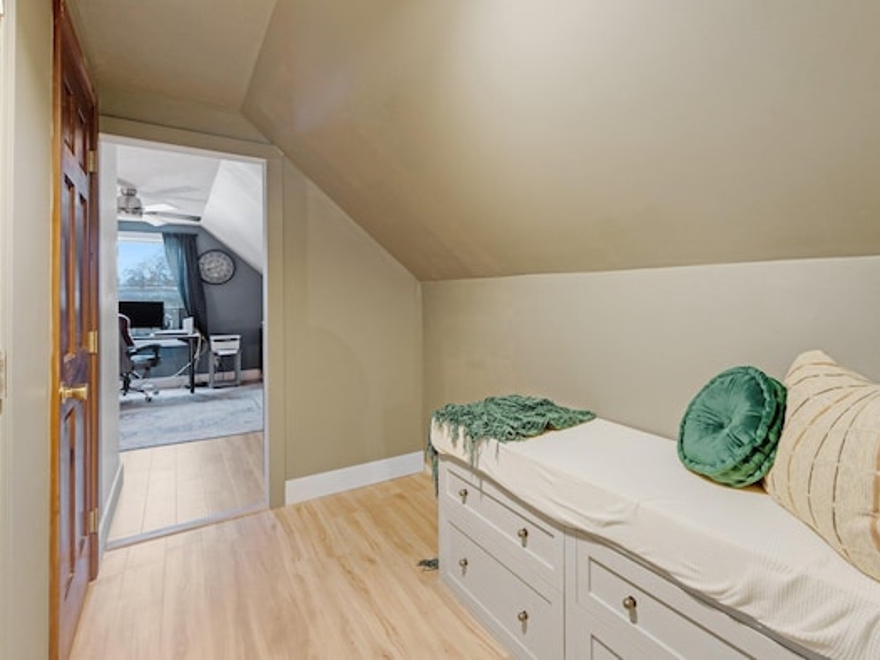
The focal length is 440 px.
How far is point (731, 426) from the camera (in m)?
1.190
